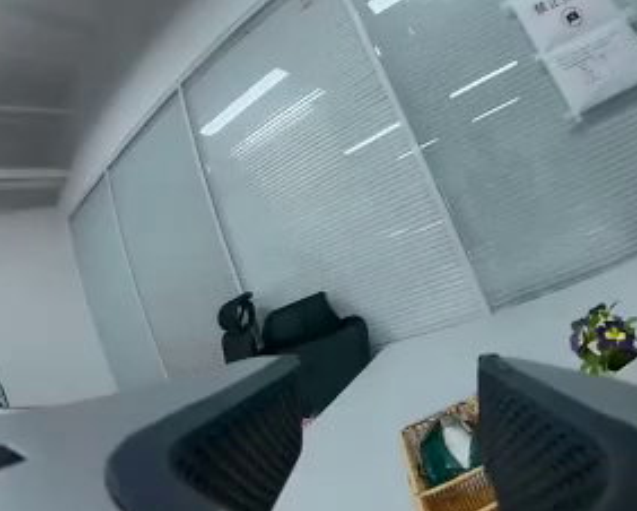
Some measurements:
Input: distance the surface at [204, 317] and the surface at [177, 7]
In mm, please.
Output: 1877mm
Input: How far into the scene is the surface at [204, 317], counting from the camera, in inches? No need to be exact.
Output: 78in
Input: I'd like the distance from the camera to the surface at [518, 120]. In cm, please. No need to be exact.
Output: 93cm
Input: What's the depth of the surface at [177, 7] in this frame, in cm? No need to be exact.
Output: 175cm
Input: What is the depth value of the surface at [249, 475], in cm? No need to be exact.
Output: 9cm
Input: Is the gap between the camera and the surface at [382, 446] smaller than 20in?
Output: No
